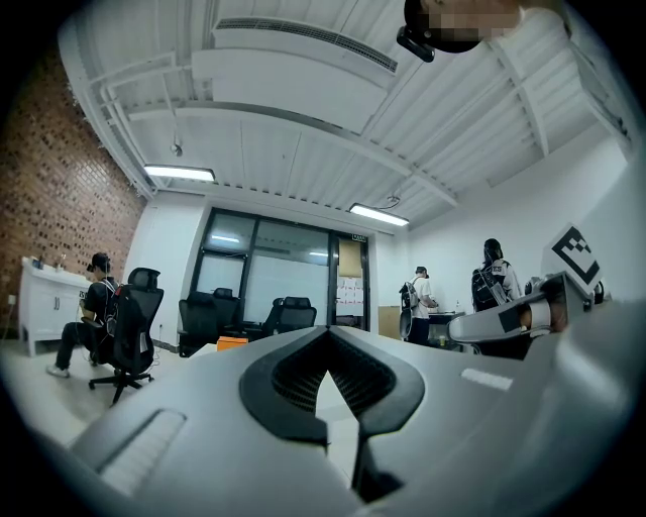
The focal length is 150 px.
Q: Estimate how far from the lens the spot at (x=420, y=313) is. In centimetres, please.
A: 203.0 cm
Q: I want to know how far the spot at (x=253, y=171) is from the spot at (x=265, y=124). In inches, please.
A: 34.0 in
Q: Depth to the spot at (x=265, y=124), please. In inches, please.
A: 55.1 in
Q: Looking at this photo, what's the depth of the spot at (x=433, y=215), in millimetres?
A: 2730 mm
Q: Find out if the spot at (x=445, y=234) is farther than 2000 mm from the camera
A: yes
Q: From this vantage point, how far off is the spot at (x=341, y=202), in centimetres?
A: 289.0 cm
